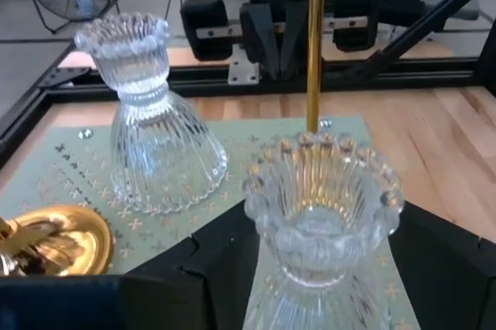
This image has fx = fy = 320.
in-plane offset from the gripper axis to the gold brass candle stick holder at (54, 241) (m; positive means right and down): (-0.122, 0.034)
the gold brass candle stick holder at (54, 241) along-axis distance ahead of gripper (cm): 2.9
